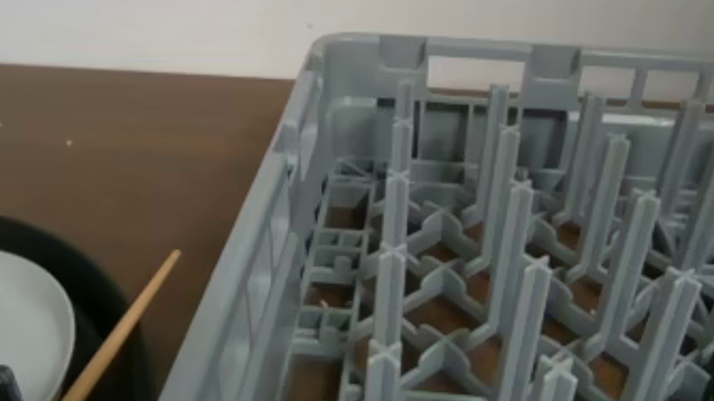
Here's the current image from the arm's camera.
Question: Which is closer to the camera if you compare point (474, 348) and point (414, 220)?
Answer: point (474, 348)

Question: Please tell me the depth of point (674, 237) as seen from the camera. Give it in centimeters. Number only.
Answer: 40.9

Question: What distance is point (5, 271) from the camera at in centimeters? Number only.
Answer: 34.9

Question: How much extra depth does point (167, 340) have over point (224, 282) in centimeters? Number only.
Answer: 11.8

